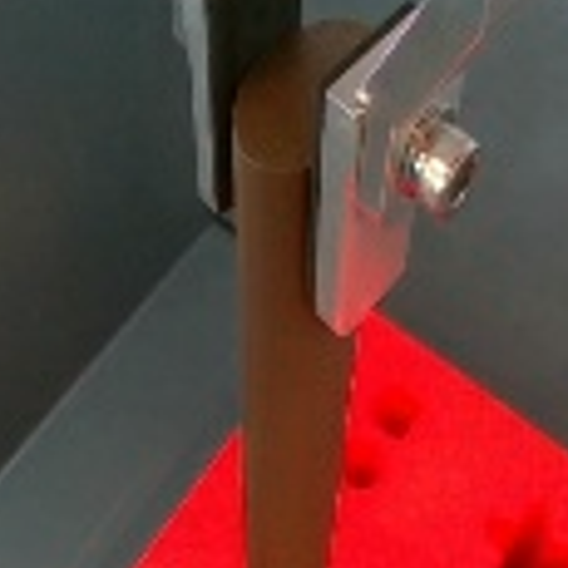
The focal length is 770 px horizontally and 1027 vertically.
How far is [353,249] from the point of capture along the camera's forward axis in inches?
5.03

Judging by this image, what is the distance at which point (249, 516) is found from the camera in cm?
20.4

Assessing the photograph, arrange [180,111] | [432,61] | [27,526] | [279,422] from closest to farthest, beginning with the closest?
[432,61] → [279,422] → [27,526] → [180,111]

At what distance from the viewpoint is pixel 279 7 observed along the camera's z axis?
0.454 feet

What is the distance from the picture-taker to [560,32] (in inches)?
14.28

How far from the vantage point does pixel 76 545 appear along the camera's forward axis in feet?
1.100

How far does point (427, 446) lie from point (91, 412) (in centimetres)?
16.5

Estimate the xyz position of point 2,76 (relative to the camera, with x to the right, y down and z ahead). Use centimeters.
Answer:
(-11.7, -6.4, 32.2)

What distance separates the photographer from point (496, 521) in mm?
294

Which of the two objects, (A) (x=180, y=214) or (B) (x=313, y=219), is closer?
(B) (x=313, y=219)

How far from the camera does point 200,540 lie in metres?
0.283

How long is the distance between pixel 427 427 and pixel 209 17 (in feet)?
0.694

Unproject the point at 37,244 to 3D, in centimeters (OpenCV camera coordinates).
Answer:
(-11.3, -1.3, 35.0)

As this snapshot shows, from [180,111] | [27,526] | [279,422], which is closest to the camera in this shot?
[279,422]

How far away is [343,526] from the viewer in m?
0.289

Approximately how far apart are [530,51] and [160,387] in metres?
0.214

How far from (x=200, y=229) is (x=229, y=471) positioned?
0.162 m

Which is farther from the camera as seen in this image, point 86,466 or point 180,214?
point 180,214

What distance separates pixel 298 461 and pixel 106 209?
22.9 centimetres

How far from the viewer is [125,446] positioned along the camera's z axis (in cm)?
36.4

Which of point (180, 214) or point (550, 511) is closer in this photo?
point (550, 511)

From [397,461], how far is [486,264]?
0.108 metres

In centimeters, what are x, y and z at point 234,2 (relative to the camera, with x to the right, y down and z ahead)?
(-0.8, -3.5, 13.2)
